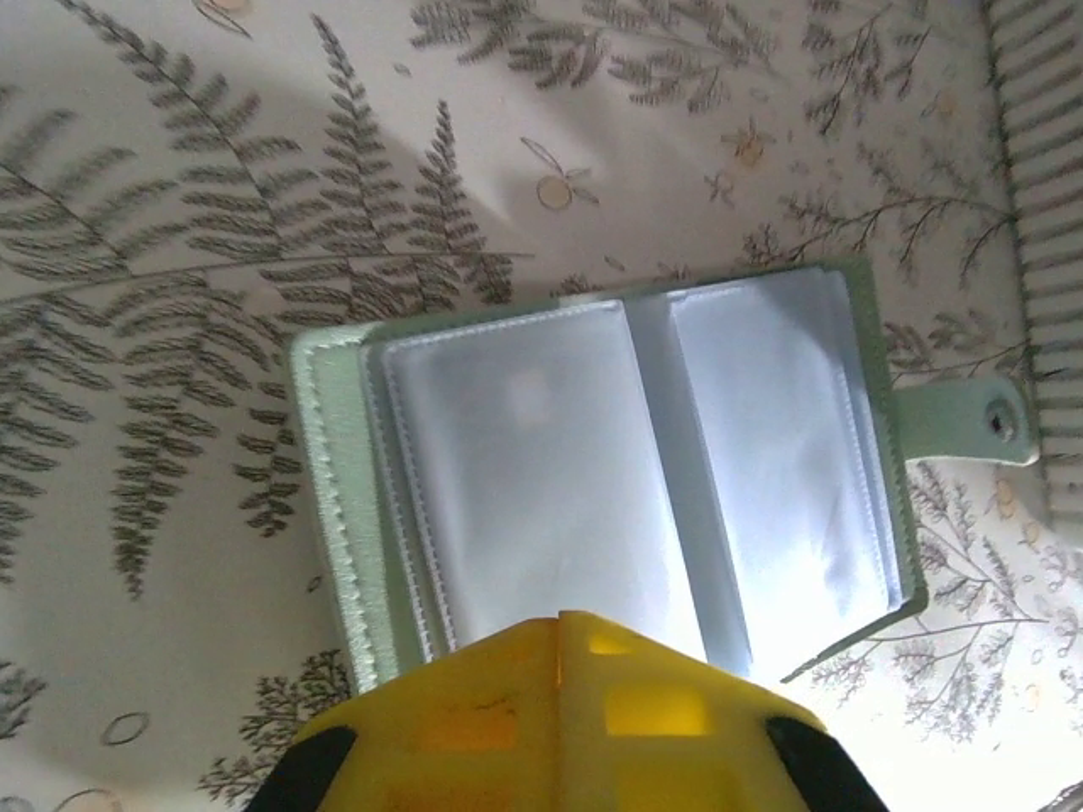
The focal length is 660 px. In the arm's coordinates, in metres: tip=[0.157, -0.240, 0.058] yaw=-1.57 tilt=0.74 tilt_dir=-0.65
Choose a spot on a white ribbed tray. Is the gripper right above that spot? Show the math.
White ribbed tray: at (1041, 168)
Going straight down, the gripper lands at: (478, 612)
Gap right in the image: about 0.204 m
Gap up in the image: about 0.127 m
Image right, in the arm's axes = (cos(yaw), sin(yaw)) = (cos(-1.57), sin(-1.57)) = (0.001, -1.000)
Image up, in the arm's axes = (-sin(yaw), cos(yaw)) = (1.000, 0.001)
Move = gap right * image right + gap up * image up = 0.204 * (0.001, -1.000) + 0.127 * (1.000, 0.001) = (0.127, -0.204) m
New position = tip + move = (0.157, -0.240) + (0.127, -0.204) = (0.284, -0.444) m
Distance to move = sqrt(0.127^2 + (-0.204)^2) = 0.240 m
Lined up (within 0.02 m)? 0.240 >= 0.02, so no
